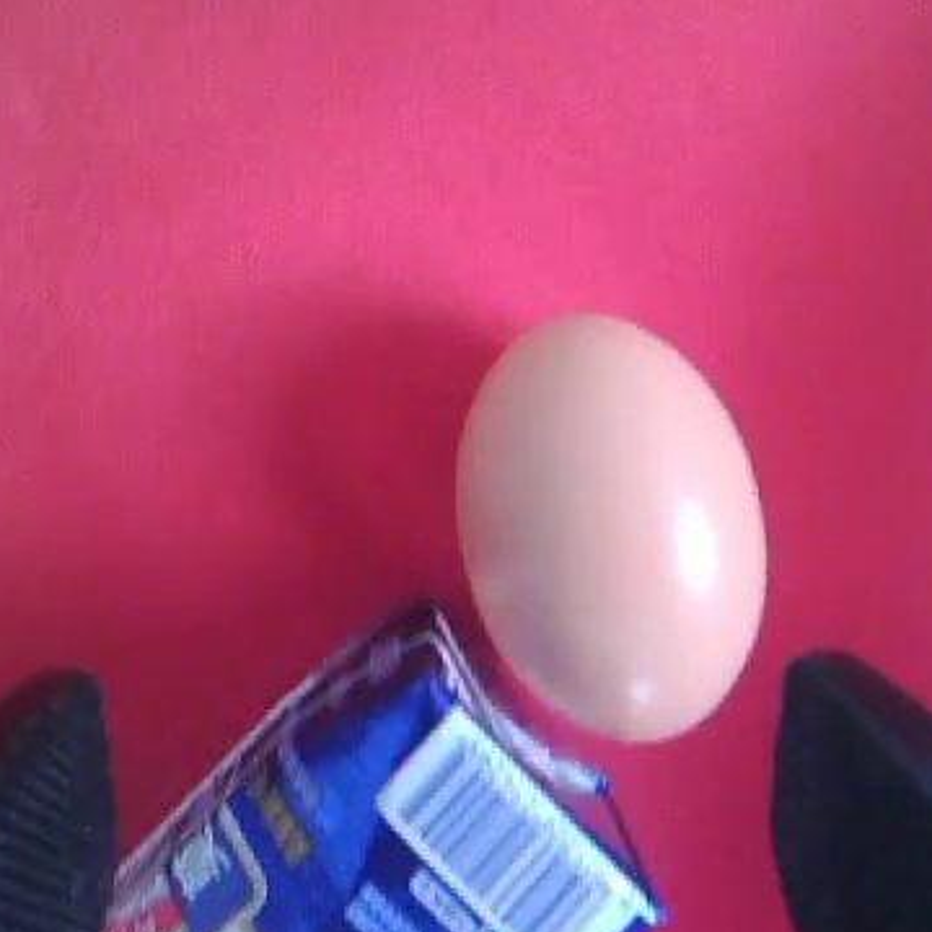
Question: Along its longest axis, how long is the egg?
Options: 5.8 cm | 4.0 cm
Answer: 5.8 cm

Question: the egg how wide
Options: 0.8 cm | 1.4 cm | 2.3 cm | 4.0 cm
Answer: 4.0 cm

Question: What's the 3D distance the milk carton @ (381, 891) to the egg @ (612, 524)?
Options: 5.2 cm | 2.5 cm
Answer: 5.2 cm

